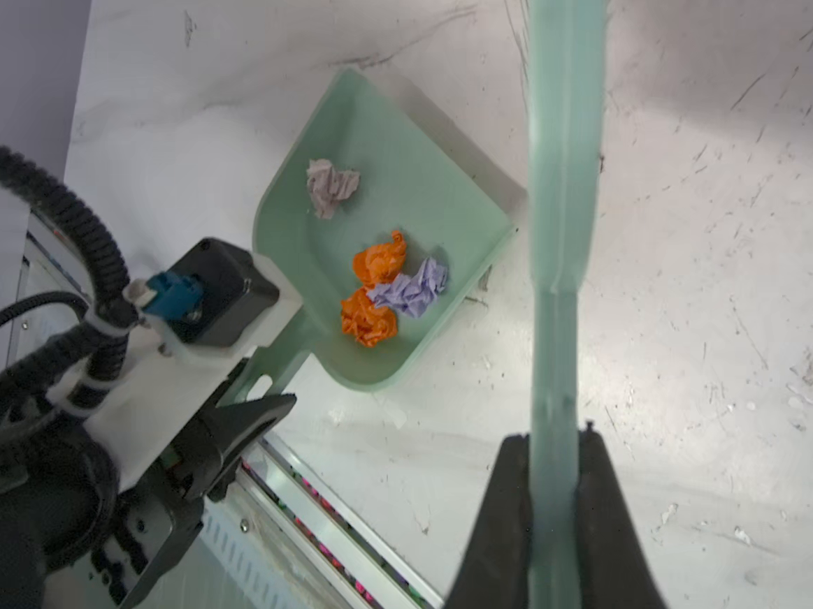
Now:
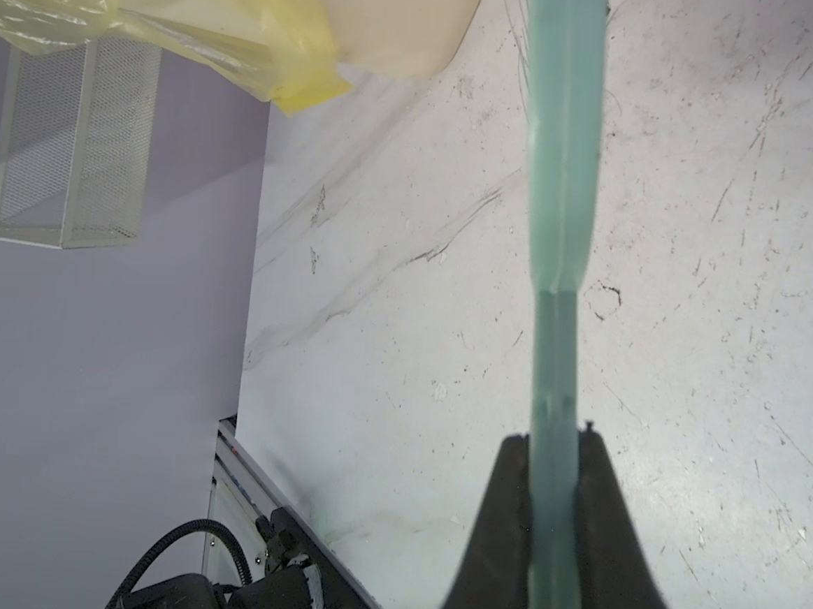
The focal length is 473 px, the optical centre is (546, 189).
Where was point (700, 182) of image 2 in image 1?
[731, 63]
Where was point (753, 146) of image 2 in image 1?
[804, 39]
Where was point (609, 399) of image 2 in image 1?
hidden
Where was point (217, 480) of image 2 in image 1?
[30, 261]
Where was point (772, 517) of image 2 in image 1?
[706, 392]
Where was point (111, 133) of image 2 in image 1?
out of view
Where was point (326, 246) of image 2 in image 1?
[209, 15]
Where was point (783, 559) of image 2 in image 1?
[706, 425]
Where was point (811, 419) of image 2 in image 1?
[772, 317]
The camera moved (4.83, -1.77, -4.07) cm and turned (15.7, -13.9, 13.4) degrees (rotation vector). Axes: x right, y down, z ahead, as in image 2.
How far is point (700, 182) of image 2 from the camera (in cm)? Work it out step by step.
Match in image 1: (731, 63)
Lens distortion: small
Corrected for the turn = (731, 63) rotated by (-15.7, 13.9, -13.4) degrees = (842, 132)
Shift in x = 842 - 700 = 142 px
Pixels from centre = 842 - 546 = 296 px
Depth = (focal length * move right - pixels from centre * move ahead) / shift = (473 * 4.83 - 296 * (-4.07)) / 142 = (2284.59 - (-1204.72)) / 142 = 3489.31 / 142 = 24.6 cm
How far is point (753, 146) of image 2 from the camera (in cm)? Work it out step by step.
Match in image 1: (804, 39)
Lens distortion: small, but non-square pixels can throw off triangulation
Depth ≈ 22.6 cm
